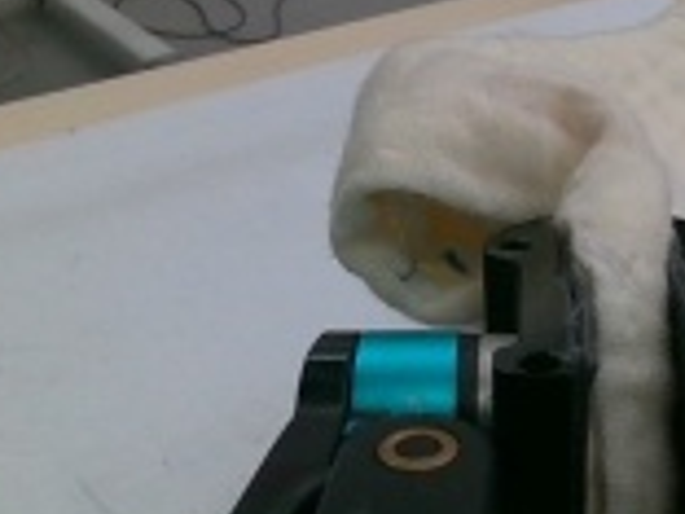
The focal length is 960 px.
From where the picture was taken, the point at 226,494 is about 30 cm away.
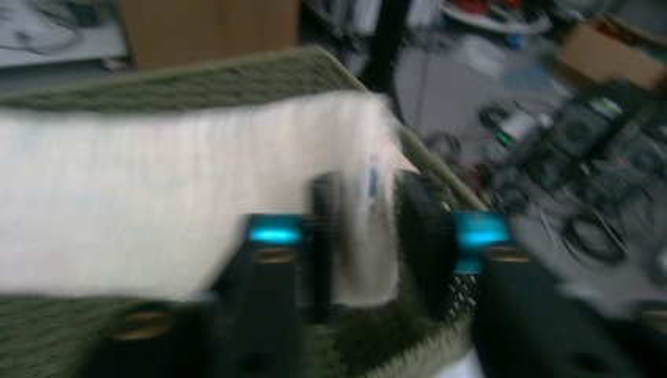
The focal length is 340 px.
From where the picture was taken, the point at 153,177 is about 17 cm away.
